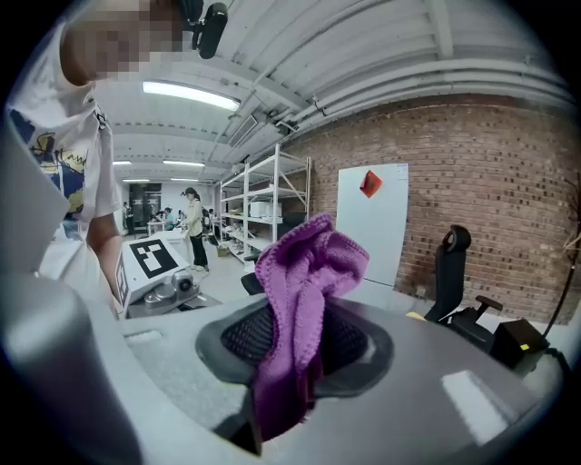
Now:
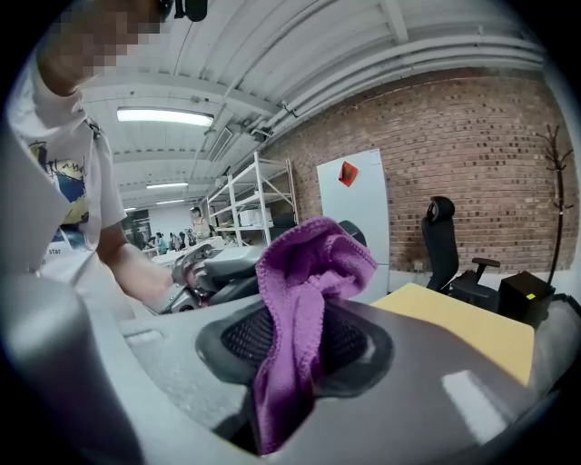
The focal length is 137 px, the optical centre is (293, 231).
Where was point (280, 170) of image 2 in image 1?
[299, 167]
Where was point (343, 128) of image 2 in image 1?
[371, 135]
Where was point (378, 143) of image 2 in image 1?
[404, 157]
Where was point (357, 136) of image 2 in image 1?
[384, 146]
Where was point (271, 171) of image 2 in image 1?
[290, 166]
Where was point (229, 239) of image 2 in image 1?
[235, 226]
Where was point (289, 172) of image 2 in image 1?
[308, 170]
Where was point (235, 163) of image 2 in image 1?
[255, 153]
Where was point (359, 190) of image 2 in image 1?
[379, 203]
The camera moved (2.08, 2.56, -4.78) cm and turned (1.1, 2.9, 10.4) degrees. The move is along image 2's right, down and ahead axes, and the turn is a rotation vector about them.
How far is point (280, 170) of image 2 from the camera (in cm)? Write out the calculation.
Same point in image 1: (299, 167)
Lens distortion: small
Corrected for the turn = (299, 167) rotated by (-1.1, -2.9, -10.4) degrees = (281, 171)
Shift in x = 281 - 280 = 1 px, too small to triangulate
Depth by eye: about 204.3 cm
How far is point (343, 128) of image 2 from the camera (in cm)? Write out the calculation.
Same point in image 1: (371, 135)
Lens distortion: too large to triangulate
Depth by eye: about 135.9 cm
